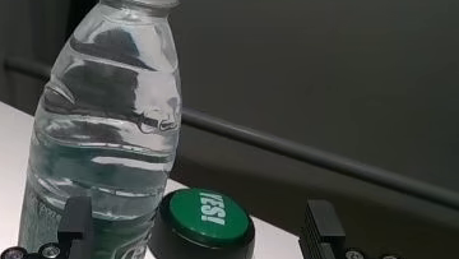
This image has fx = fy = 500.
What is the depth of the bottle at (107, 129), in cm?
20.0
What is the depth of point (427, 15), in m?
0.784
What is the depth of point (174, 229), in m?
0.375
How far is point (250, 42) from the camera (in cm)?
88.0
